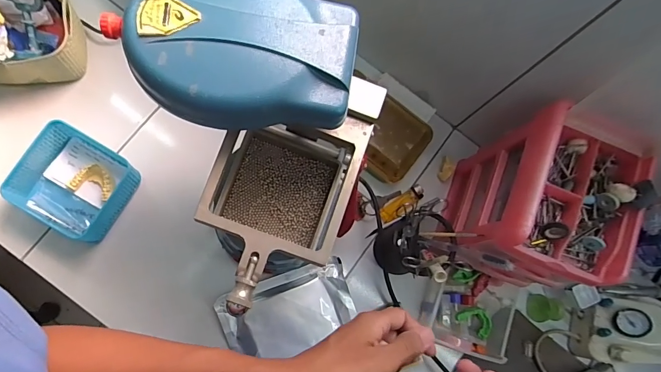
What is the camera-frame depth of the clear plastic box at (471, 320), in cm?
56.8
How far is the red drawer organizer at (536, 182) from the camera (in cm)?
49.2
